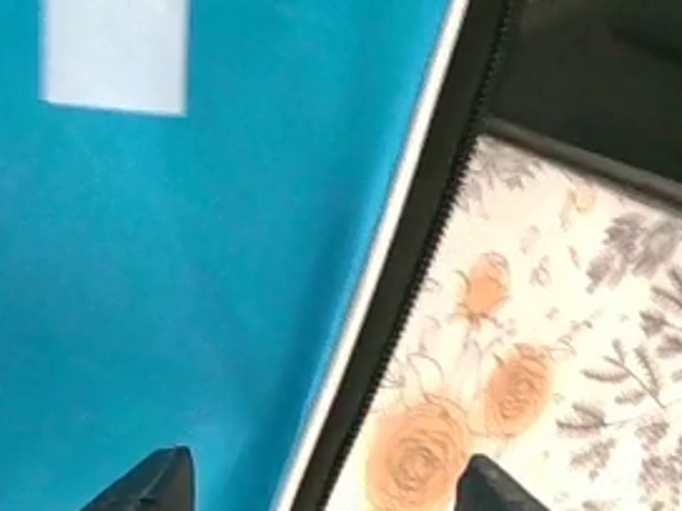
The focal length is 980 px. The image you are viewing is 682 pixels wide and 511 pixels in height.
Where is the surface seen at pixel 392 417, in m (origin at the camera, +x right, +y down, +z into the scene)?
(0.014, 0.046, 0.275)

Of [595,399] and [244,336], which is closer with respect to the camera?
[244,336]

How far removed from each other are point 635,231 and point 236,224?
0.181m

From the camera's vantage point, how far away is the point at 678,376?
35.5 centimetres

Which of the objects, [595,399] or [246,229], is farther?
[595,399]

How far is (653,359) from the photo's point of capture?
344 millimetres

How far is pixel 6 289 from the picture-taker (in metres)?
0.176

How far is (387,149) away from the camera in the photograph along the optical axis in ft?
0.614

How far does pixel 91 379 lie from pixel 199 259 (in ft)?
0.101

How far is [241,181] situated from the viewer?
7.36 inches

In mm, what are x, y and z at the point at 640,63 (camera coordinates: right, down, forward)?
(56, -36, 188)

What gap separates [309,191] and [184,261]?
27 mm

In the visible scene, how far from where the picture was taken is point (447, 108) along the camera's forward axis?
0.617ft

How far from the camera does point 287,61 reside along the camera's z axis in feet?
0.613

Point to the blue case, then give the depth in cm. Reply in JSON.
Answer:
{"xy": [304, 38], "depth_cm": 18.7}

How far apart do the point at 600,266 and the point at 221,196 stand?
0.557 feet

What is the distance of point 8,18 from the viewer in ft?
0.569

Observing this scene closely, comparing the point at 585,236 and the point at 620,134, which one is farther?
the point at 585,236
